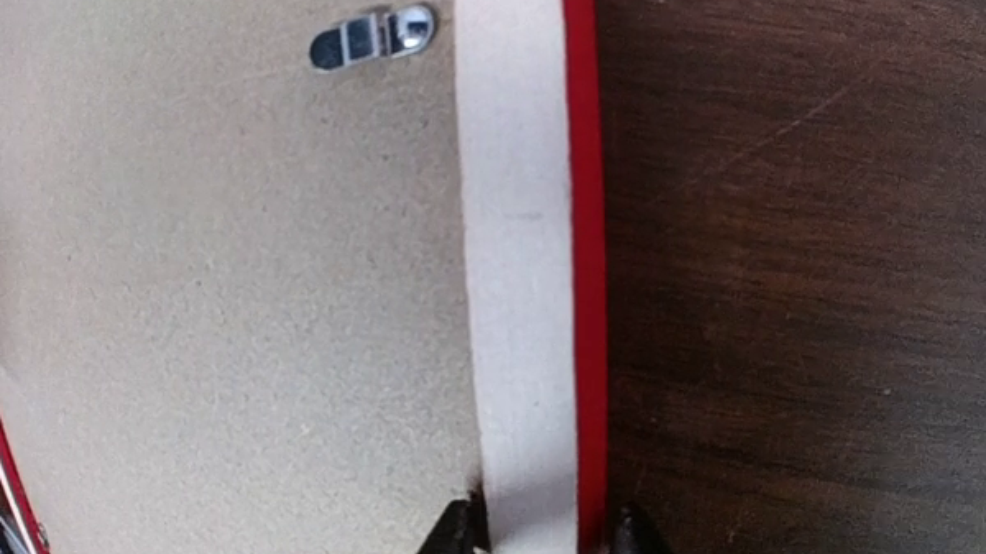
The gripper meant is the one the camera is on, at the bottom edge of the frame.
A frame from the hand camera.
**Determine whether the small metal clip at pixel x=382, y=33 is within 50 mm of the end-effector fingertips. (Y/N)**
N

